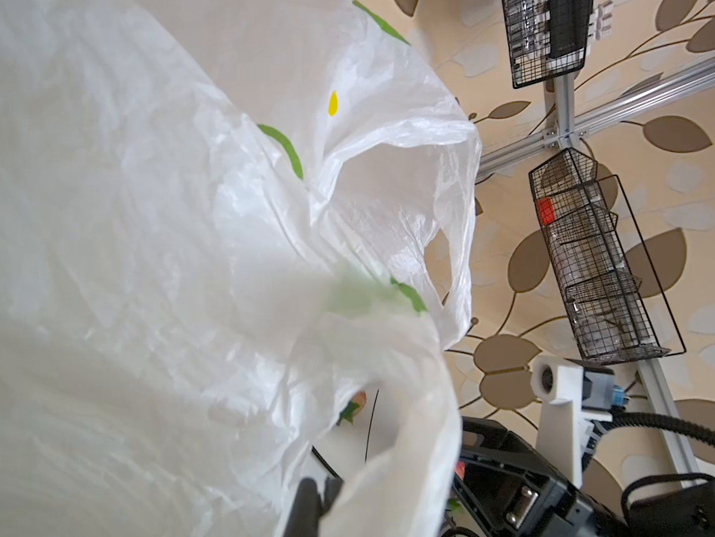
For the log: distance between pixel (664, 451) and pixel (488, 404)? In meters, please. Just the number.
0.289
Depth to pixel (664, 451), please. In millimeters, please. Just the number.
681
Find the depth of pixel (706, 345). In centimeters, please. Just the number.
70.2
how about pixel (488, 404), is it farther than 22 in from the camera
Yes.
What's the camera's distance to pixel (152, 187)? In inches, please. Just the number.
3.1
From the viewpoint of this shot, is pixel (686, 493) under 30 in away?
Yes.
